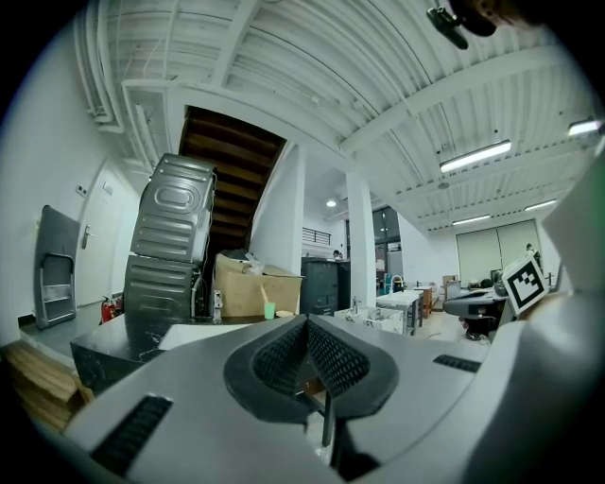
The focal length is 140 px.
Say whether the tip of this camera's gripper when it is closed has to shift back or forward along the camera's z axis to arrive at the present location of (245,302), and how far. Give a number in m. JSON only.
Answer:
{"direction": "forward", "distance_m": 0.695}

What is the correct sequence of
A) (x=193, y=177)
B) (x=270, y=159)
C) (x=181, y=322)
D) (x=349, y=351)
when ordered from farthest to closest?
(x=270, y=159) > (x=193, y=177) > (x=181, y=322) > (x=349, y=351)

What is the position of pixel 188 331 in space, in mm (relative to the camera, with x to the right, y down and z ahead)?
(-546, 411, 495)

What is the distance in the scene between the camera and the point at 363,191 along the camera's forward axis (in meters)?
1.79

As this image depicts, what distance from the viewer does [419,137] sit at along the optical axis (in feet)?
4.55

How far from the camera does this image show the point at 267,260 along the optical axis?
1.82 m

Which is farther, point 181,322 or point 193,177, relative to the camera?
point 193,177

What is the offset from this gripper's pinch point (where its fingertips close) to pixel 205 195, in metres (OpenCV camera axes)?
(-0.814, -0.448, 0.877)

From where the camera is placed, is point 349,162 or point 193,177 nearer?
point 193,177

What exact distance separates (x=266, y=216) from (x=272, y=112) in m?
1.42

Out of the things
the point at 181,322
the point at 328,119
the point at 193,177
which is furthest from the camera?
the point at 328,119

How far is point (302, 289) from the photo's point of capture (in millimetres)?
1507

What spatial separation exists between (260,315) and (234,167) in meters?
1.91

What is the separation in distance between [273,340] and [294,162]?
6.198ft

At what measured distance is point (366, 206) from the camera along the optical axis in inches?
68.96

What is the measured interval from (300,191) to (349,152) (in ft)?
3.23

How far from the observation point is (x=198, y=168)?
0.95 metres

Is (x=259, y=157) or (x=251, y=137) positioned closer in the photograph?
(x=251, y=137)

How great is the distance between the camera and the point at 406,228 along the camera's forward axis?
5.14 metres

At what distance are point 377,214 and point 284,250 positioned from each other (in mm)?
5873

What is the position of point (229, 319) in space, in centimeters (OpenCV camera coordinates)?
(-43.8, 43.5, 71.2)

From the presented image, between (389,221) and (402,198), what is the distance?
3.17 metres

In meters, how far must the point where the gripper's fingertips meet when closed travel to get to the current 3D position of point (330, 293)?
1.59

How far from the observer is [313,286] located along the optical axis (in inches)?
58.18

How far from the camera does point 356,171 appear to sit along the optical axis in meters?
1.86

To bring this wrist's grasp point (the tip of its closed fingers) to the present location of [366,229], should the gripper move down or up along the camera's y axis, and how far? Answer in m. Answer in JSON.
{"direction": "up", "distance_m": 0.232}

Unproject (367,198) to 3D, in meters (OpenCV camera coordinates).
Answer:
(0.842, -0.611, 1.806)
